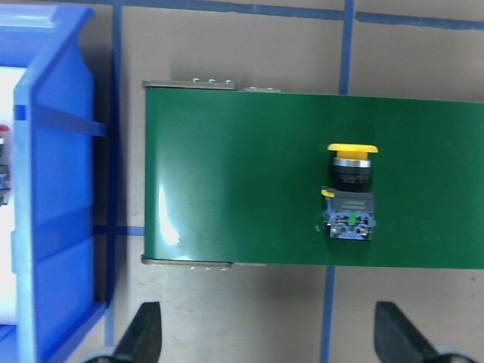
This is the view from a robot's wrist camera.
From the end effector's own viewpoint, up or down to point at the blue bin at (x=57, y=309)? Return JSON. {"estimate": "down"}
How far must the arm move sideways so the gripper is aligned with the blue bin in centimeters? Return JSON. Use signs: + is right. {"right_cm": -17.2}
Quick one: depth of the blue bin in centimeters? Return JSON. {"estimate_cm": 29.7}
